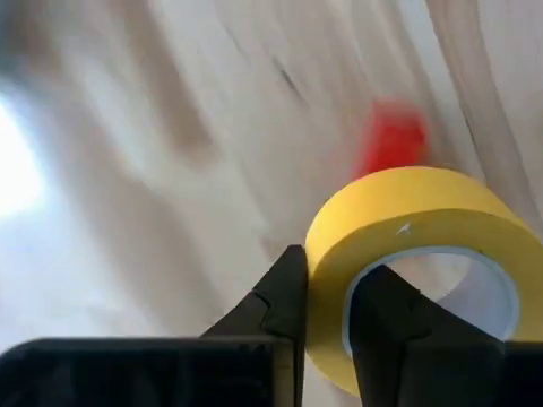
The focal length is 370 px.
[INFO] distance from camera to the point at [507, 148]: 12.6 centimeters
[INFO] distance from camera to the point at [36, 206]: 18.1 centimeters
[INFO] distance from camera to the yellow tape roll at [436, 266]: 14.2 centimeters
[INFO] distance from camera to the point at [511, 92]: 12.1 centimeters
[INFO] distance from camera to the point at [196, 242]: 16.4 centimeters
